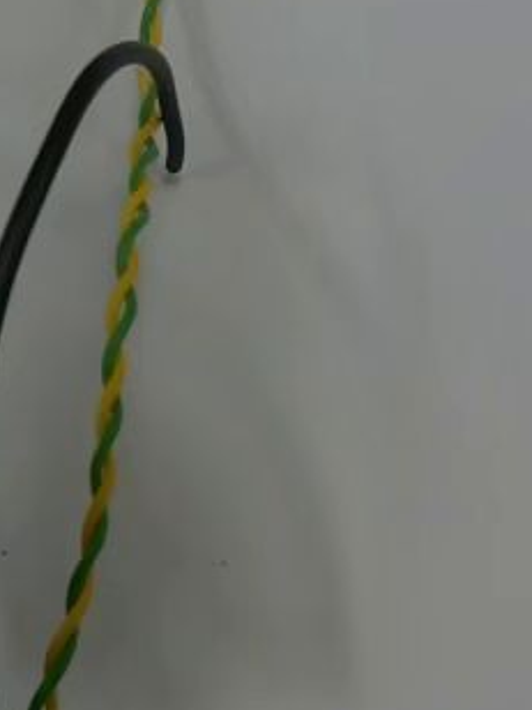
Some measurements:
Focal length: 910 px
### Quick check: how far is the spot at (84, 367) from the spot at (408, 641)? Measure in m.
0.056 m.

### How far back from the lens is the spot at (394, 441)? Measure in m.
0.116 m.

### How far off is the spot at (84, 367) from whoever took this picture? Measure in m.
0.109 m.

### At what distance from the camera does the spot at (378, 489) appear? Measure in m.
0.117 m.

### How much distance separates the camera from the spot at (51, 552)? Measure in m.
0.114 m.

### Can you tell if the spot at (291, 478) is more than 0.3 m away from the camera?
No.

